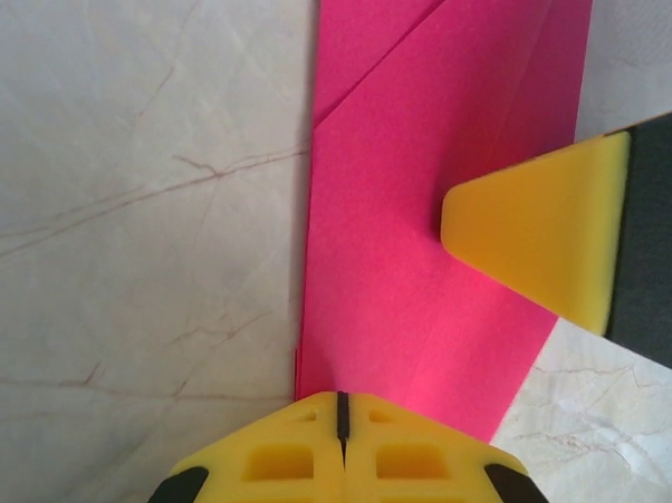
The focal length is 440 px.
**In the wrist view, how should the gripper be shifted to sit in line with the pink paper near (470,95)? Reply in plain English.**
Slide 3 cm right and 6 cm up.

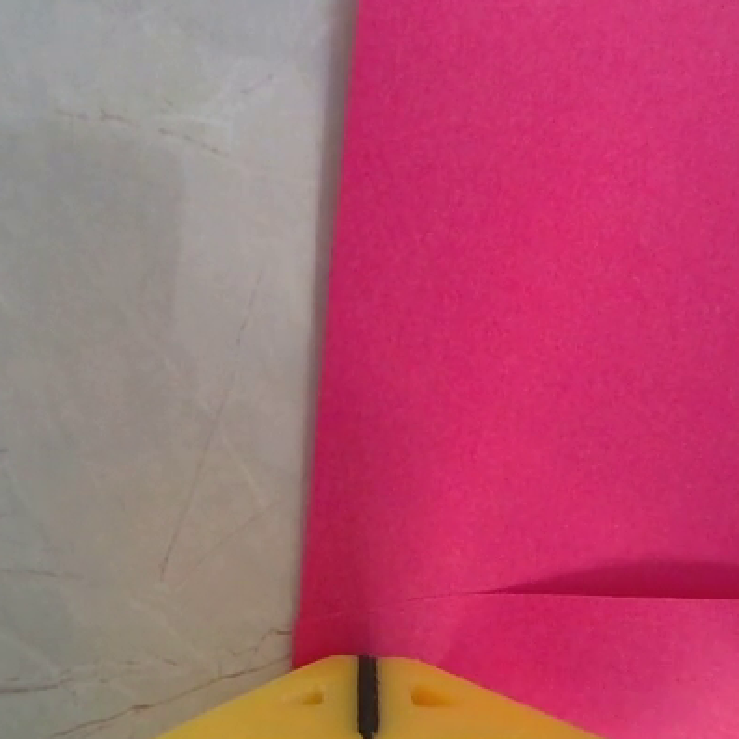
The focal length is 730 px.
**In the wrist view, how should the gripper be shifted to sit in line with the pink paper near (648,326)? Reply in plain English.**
Slide 4 cm right and 4 cm up.

